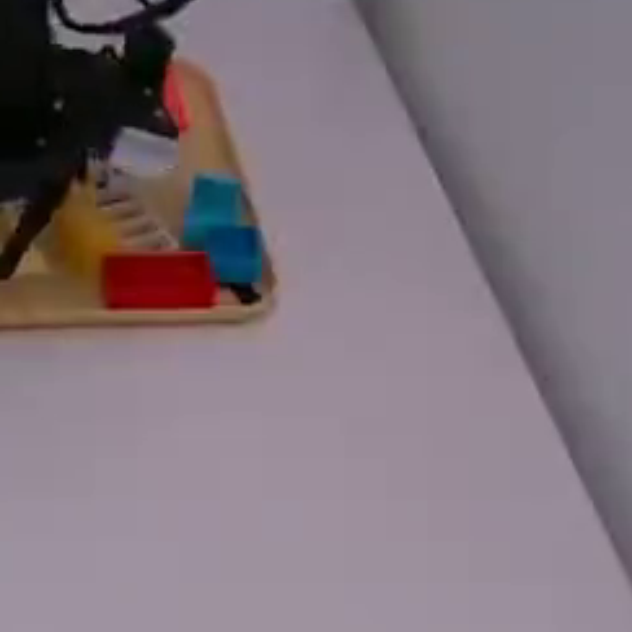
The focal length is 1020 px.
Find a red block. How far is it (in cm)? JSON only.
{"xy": [164, 278], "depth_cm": 60.4}
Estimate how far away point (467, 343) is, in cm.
64.9
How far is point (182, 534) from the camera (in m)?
0.524
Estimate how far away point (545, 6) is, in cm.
64.6
